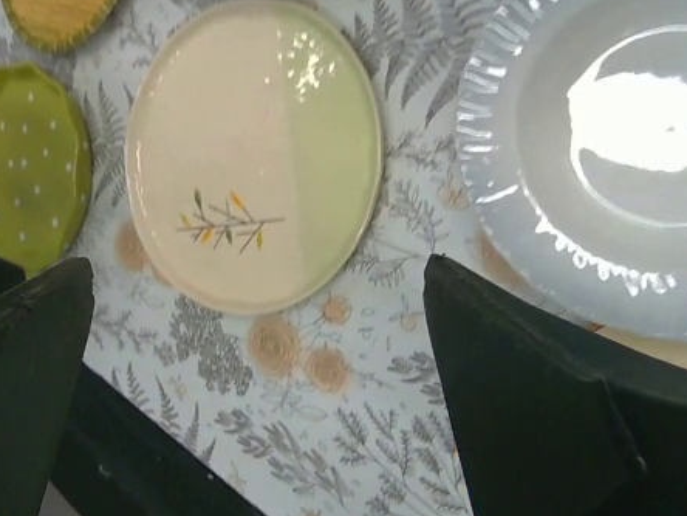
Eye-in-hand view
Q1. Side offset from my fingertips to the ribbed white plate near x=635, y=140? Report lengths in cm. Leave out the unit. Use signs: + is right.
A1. +17.3

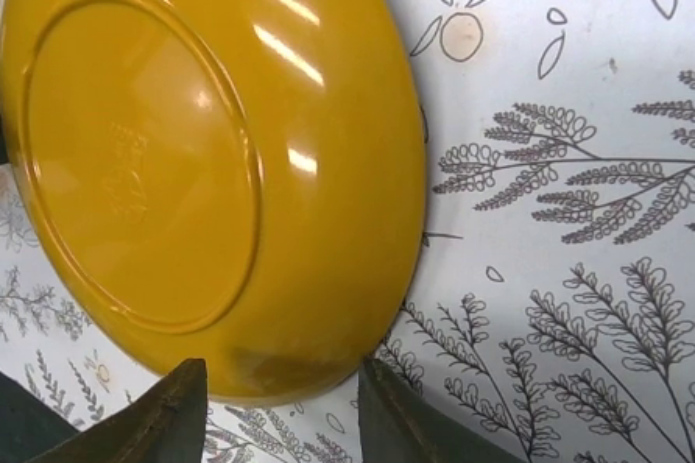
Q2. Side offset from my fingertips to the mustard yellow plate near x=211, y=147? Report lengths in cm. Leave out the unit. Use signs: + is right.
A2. -1.5

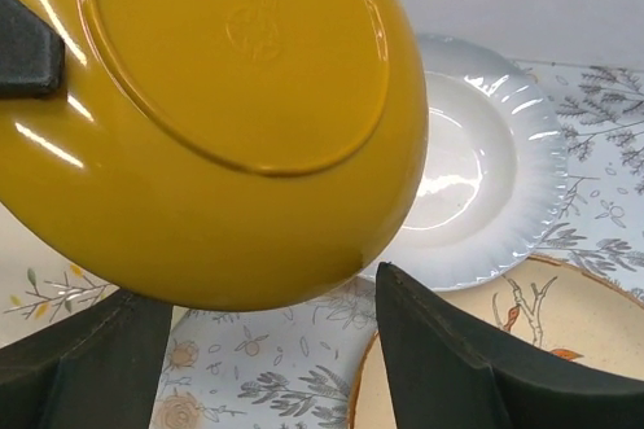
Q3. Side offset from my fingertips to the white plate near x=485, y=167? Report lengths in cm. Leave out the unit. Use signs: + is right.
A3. +14.0

